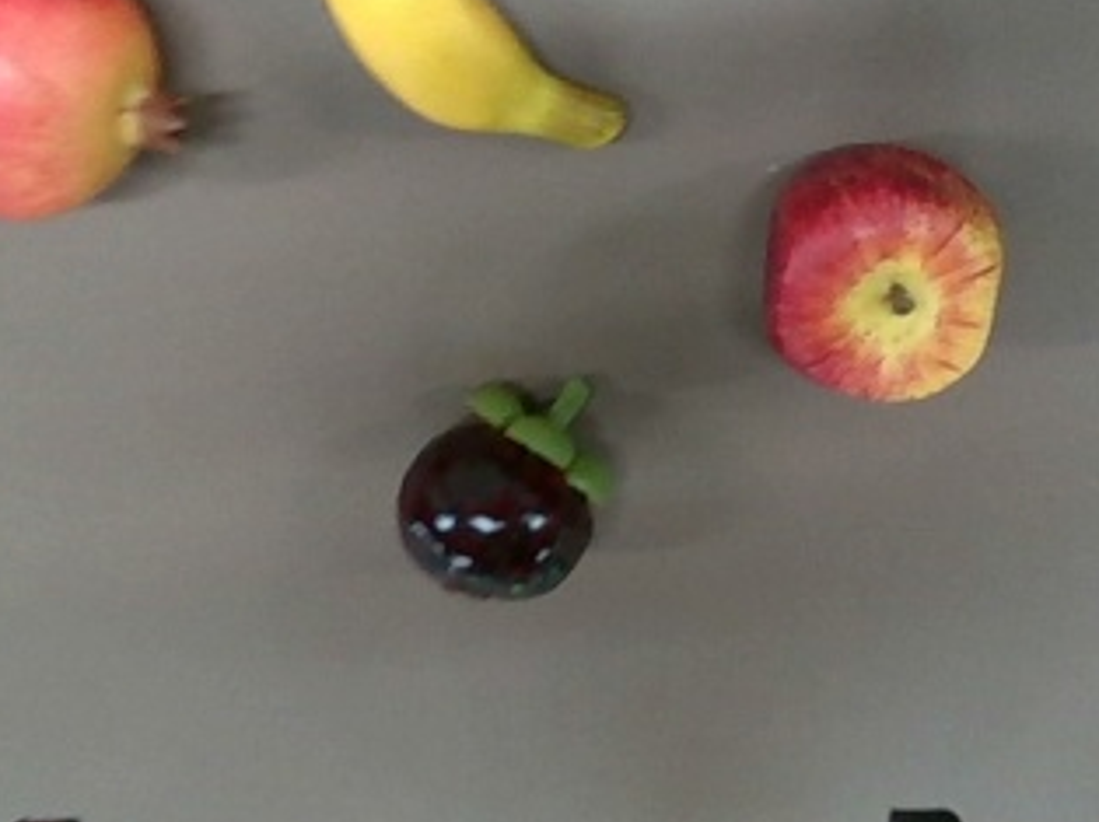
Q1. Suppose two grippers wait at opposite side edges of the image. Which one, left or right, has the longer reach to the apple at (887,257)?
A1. left

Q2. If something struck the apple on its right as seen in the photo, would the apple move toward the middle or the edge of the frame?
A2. the middle

